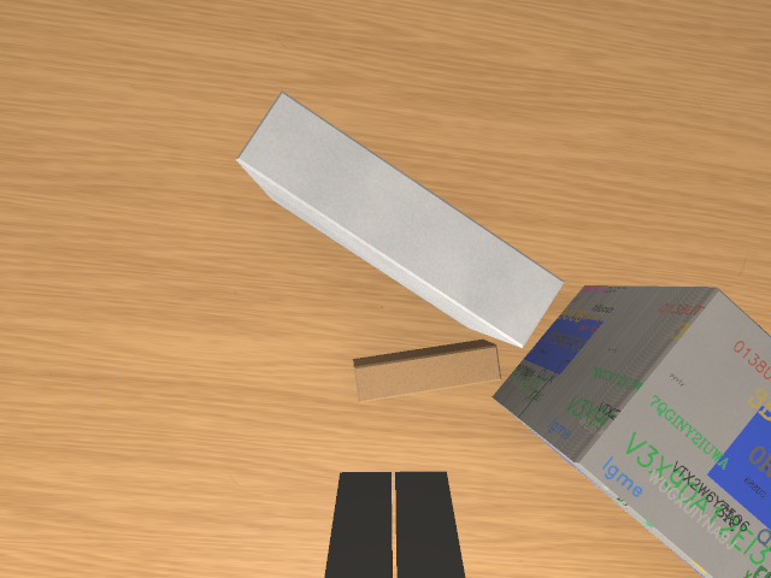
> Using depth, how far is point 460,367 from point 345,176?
roughly 98 mm
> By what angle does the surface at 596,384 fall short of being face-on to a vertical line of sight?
roughly 90 degrees
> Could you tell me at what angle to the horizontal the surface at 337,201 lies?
roughly 0 degrees
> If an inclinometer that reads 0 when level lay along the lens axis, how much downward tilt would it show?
roughly 85 degrees
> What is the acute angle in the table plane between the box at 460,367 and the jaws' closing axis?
roughly 7 degrees
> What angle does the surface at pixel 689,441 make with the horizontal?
roughly 0 degrees
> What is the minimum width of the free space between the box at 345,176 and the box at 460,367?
roughly 6 mm
